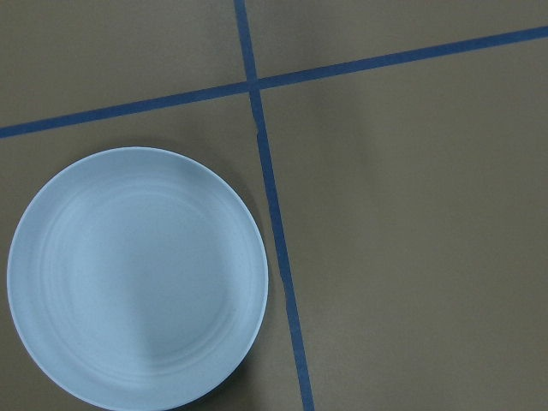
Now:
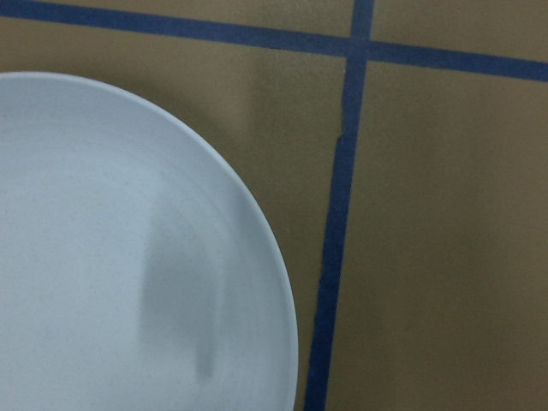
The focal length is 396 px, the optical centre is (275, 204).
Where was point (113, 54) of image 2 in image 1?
[130, 128]
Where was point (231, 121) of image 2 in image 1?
[200, 143]
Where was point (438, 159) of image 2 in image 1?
[310, 129]
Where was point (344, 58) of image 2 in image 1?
[247, 92]
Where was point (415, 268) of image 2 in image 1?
[314, 187]
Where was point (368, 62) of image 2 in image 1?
[260, 90]
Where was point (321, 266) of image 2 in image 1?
[267, 201]
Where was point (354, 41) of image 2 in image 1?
[249, 82]
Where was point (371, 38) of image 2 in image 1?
[258, 78]
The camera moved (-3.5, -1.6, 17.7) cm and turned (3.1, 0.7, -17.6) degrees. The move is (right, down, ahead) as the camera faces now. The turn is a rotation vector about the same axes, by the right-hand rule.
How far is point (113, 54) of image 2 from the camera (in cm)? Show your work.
In image 1: (130, 128)
Lens distortion: small
Without the rotation = (130, 128) rotated by (-3.1, -0.7, 17.6) degrees = (153, 109)
Shift in y = 109 - 54 = 55 px
Pixels from centre = 109 - 204 = -95 px
Depth = (focal length × move down - pixels from centre × move ahead) / shift = (396 × (-1.6) - (-95) × 17.7) / 55 = (-633.6 - (-1681.5)) / 55 = 1047.9 / 55 = 19.1 cm
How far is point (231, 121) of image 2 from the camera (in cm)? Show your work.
In image 1: (200, 143)
Lens distortion: small
Without the rotation = (200, 143) rotated by (-3.1, -0.7, 17.6) degrees = (214, 144)
Shift in y = 144 - 121 = 23 px
Pixels from centre = 144 - 204 = -60 px
Depth = (focal length × move down - pixels from centre × move ahead) / shift = (396 × (-1.6) - (-60) × 17.7) / 23 = (-633.6 - (-1062)) / 23 = 428.4 / 23 = 18.6 cm
